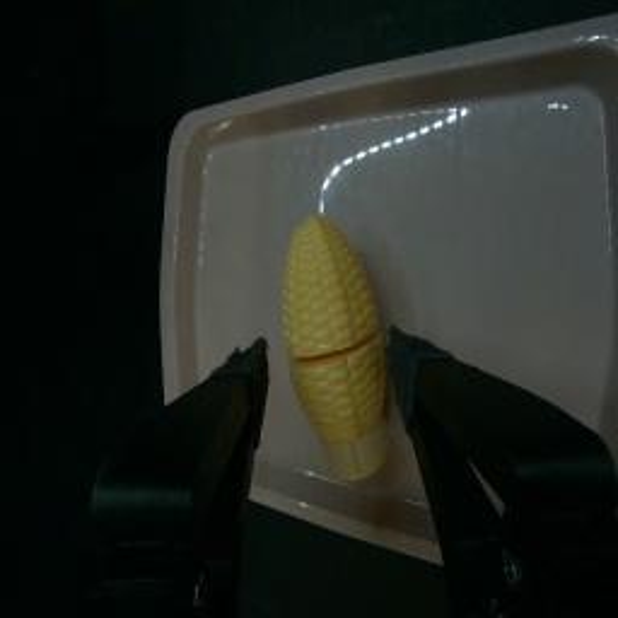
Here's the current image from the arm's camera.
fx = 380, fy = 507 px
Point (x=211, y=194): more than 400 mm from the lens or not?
no
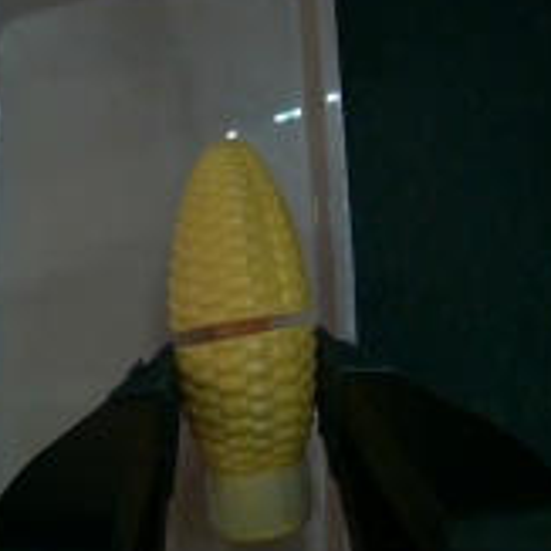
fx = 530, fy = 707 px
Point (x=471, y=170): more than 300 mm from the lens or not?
no
